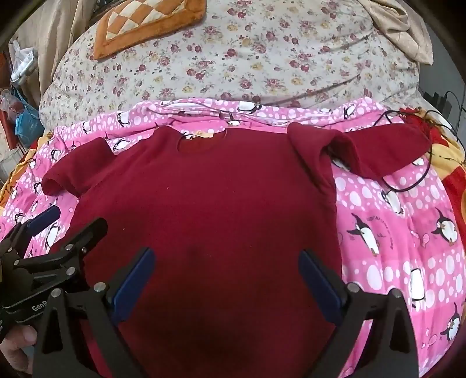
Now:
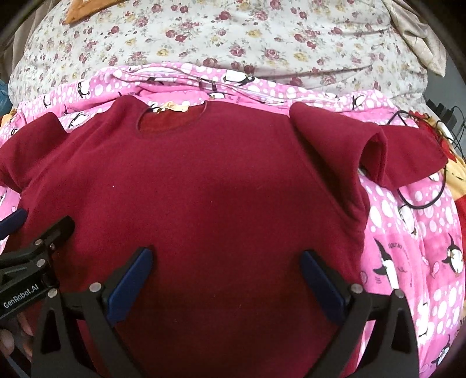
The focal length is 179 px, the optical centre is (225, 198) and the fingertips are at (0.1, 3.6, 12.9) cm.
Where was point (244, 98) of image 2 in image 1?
[255, 123]
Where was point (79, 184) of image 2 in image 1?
[134, 192]
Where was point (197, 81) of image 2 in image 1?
[217, 113]
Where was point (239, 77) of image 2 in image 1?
[250, 106]
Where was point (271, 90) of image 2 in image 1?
[275, 114]
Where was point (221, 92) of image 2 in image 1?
[237, 120]
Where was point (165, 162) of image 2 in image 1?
[195, 177]
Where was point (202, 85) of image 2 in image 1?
[221, 115]
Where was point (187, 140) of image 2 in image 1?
[215, 158]
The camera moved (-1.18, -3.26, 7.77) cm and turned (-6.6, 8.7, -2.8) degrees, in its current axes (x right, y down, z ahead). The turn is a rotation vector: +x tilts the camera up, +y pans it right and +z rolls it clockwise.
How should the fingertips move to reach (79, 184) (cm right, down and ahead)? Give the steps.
In image 1: (134, 192)
Lens distortion: too large to triangulate
Depth by eye ~ 13.1 cm
Right of the camera ~ -14.3 cm
Down from the camera ~ -1.4 cm
Offset = (right, down, depth) - fingertips = (-14.3, -1.4, 13.1) - (0.1, 3.6, 12.9) = (-14.4, -5.0, 0.2) cm
Between the fingers? no
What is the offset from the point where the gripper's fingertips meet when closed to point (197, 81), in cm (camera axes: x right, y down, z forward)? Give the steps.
In image 1: (217, 113)
Lens distortion: too large to triangulate
Depth by eye ~ 25.1 cm
Right of the camera ~ -4.7 cm
Down from the camera ~ -19.7 cm
Offset = (right, down, depth) - fingertips = (-4.7, -19.7, 25.1) - (0.1, 3.6, 12.9) = (-4.8, -23.3, 12.2) cm
Between the fingers? no
